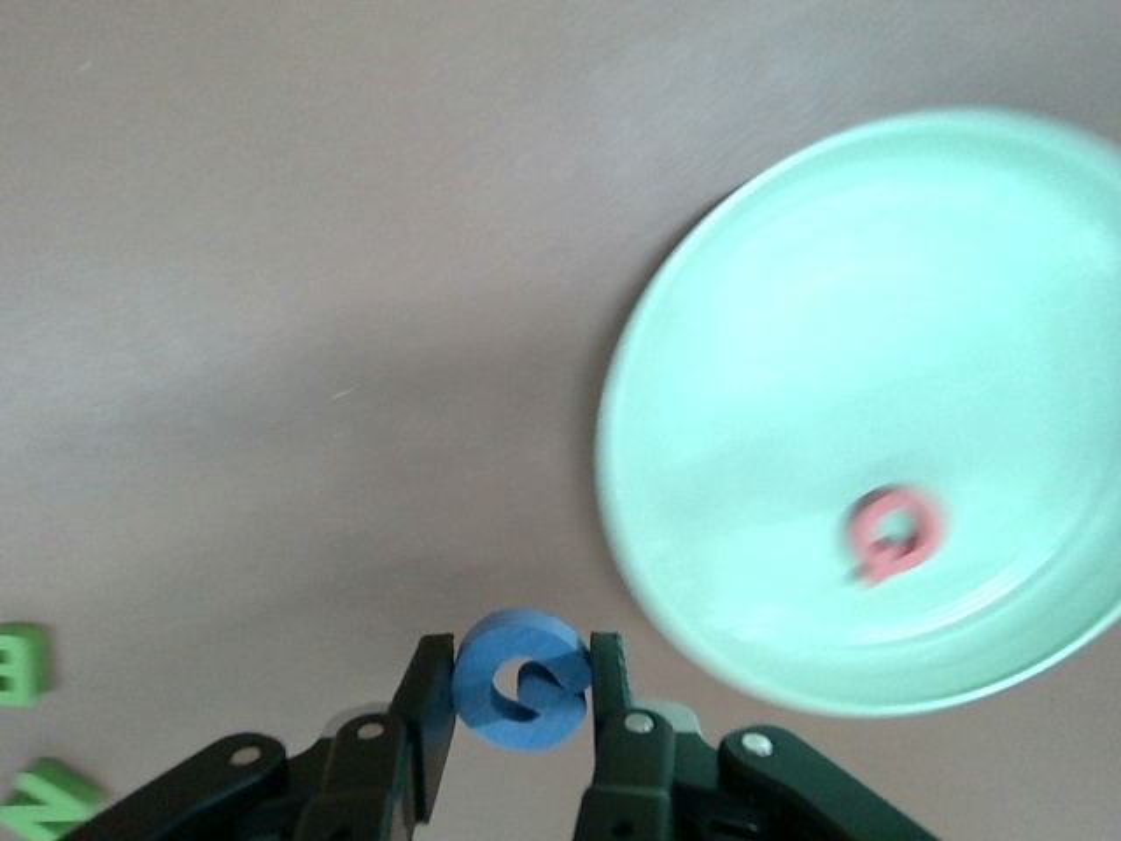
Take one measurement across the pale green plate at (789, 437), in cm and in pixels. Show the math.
Real size ≈ 19.7 cm
Opposite edges: (858, 128), (858, 715)
Size in pixels = 715 − 128 = 587 px
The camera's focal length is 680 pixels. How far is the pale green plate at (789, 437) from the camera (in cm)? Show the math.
Depth = focal length × real size / size in pixels = 680 × 19.7 / 587 = 22.8 cm
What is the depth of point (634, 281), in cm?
23.0
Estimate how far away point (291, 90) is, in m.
0.216
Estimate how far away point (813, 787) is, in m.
0.097
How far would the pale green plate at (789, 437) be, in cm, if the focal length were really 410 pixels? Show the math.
Depth = focal length × real size / size in pixels = 410 × 19.7 / 587 = 13.8 cm
